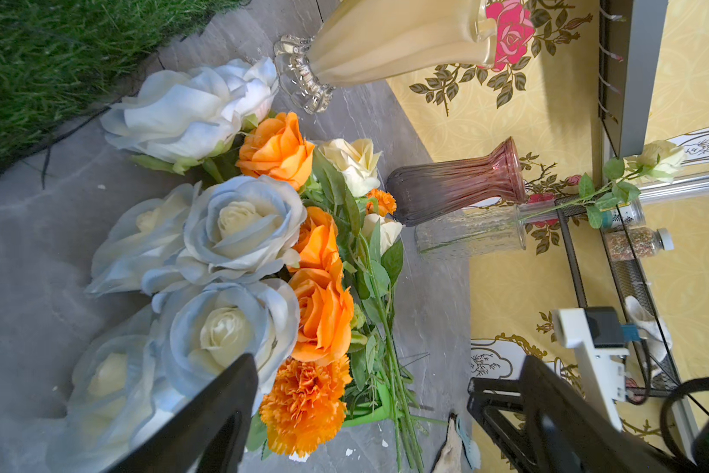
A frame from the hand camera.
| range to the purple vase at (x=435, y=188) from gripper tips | 15.7 in |
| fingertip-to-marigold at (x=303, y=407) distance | 6.3 in |
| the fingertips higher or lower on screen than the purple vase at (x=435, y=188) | lower |
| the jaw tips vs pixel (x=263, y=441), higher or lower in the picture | higher |
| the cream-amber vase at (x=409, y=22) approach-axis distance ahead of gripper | 9.5 in |
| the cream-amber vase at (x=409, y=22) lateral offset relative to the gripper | right by 0.9 in |
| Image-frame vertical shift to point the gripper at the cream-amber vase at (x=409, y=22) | up |
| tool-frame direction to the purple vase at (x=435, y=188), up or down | down |
